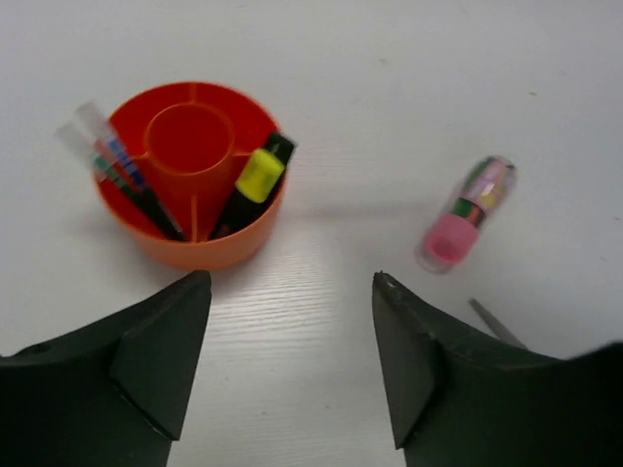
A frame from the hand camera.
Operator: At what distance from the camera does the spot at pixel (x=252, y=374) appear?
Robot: 0.337 meters
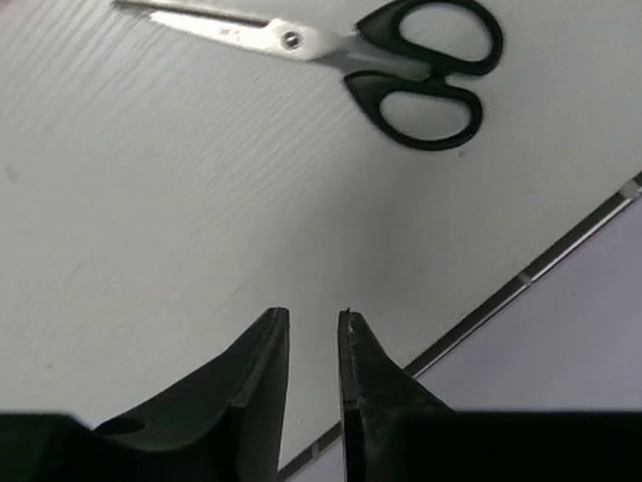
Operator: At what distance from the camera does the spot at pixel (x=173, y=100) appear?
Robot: 0.245 meters
